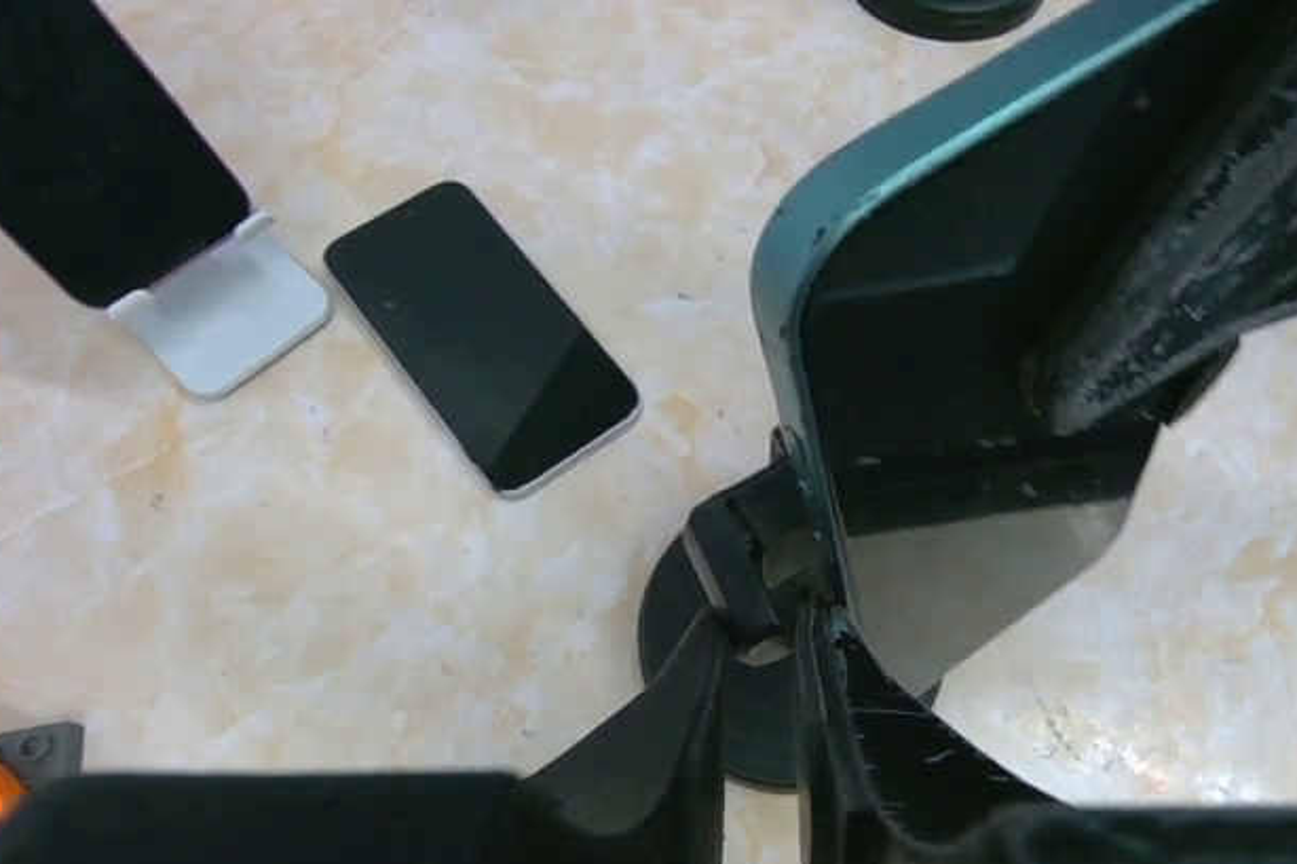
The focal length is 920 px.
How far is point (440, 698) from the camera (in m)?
0.326
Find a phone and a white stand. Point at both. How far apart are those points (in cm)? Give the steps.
Phone: pixel (924, 317), depth: about 9.3 cm
White stand: pixel (222, 317), depth: about 37.3 cm
Gap across the image: about 25.0 cm
Depth gap = 37.3 - 9.3 = 28.0 cm
Straight-line distance = sqrt(gap across the image^2 + depth gap^2) = sqrt(25.0^2 + 28.0^2) = 37.5 cm
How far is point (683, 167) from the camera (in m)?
0.427
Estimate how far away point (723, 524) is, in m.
0.133
